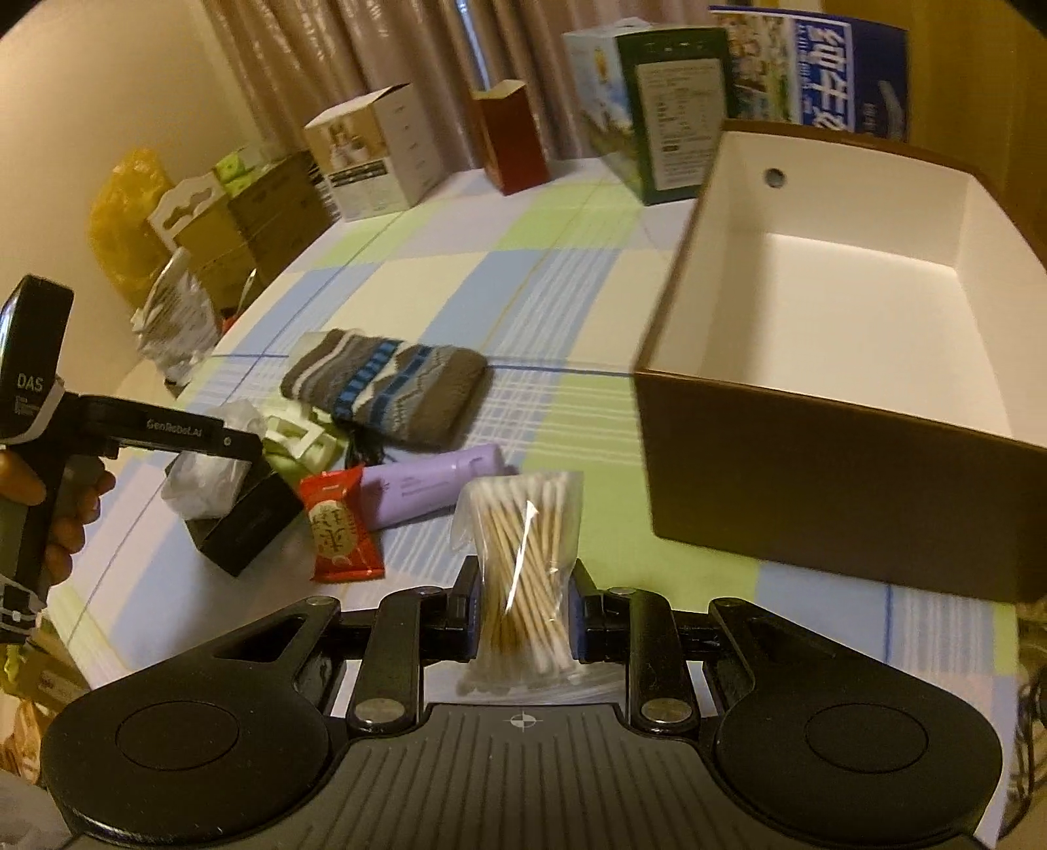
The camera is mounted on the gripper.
Q: To pick up the purple tube, how wide is it across?
A: 1.2 inches.
Q: Which lies at a shorter distance from the camera: the brown cardboard box at [260, 228] or the red snack packet?
A: The red snack packet.
Q: Between the brown cardboard box at [260, 228] and the red snack packet at [347, 556], what's the distance?
A: 47.4 inches.
